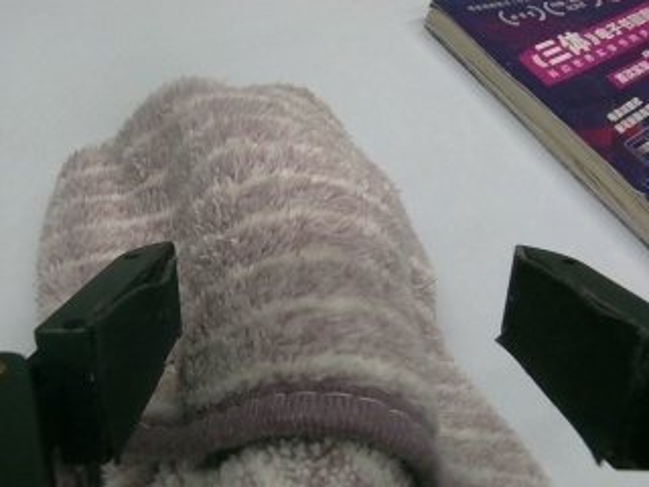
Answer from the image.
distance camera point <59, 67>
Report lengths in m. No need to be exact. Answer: By my estimate, point <59, 67> is 0.23 m from the camera.
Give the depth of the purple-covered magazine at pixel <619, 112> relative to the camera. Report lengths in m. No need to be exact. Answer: The camera's distance to the purple-covered magazine at pixel <619, 112> comes out to 0.22 m.
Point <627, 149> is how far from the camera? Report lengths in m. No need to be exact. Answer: The depth at point <627, 149> is 0.21 m.
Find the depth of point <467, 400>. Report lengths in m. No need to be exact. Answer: Point <467, 400> has a depth from the camera of 0.12 m.
